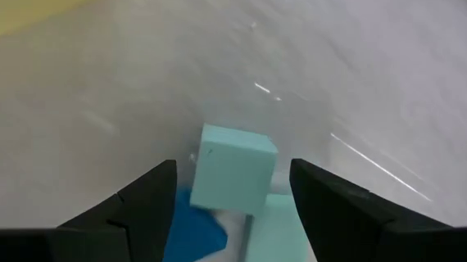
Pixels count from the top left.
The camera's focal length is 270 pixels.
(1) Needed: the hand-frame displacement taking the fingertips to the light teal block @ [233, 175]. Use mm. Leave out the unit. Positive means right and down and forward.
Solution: [-3, 2, 2]
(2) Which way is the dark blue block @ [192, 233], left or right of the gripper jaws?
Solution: left
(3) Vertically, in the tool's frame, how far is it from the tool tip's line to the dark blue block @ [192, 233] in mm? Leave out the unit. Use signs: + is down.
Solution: 33
